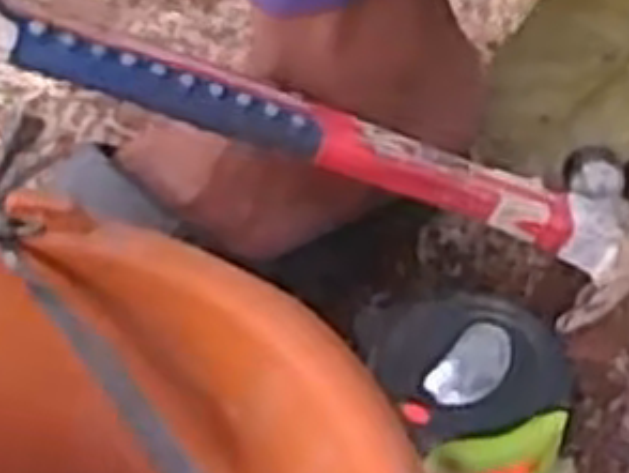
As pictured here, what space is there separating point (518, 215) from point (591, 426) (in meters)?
0.08

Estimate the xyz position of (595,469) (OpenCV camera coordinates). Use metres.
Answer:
(0.103, 0.085, 0.564)

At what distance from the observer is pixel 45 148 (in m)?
0.69

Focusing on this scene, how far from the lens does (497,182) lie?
0.57 metres

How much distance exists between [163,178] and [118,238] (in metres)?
0.15

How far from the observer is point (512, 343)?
0.55 m

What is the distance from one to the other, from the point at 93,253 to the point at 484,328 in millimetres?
177

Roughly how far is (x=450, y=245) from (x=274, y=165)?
99 millimetres

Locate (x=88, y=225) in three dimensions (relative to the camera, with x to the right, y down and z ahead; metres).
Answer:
(-0.061, -0.003, 0.430)

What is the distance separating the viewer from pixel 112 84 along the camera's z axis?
1.722 feet

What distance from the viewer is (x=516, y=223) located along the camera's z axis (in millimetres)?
573

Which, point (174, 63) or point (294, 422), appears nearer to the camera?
point (294, 422)

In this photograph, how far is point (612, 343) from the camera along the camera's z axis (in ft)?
1.95

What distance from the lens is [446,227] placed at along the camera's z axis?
632 mm

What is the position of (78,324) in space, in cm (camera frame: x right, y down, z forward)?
(-6.4, 2.4, 42.9)

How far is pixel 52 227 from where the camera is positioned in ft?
1.40

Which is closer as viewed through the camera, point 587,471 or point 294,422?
point 294,422

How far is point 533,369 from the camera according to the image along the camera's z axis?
0.55 metres

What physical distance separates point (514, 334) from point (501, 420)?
0.114ft

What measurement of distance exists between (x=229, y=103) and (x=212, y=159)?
0.04 m
